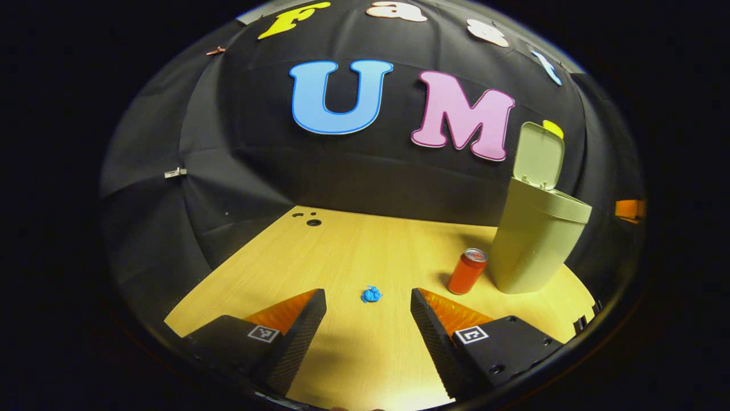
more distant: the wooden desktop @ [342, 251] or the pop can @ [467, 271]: the wooden desktop
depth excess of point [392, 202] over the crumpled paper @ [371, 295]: 333 mm
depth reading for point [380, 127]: 510 mm
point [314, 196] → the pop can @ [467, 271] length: 587 mm
